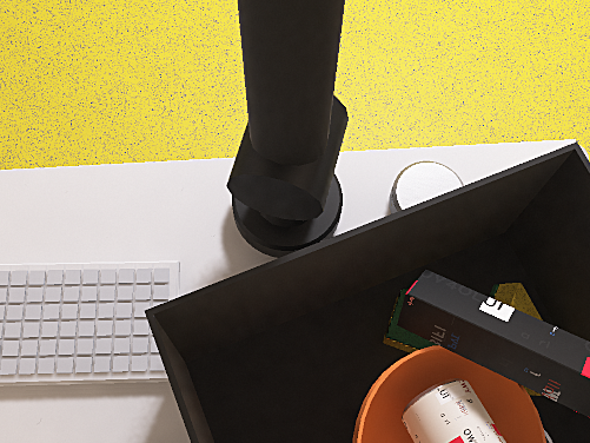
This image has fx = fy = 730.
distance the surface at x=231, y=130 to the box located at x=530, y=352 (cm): 111.3
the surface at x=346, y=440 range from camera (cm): 75.7
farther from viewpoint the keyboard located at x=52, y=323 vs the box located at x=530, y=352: keyboard
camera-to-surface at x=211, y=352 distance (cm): 78.7
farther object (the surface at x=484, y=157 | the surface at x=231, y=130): surface at x=231, y=130
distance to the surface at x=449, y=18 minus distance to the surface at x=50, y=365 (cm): 94.4
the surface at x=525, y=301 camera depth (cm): 73.5
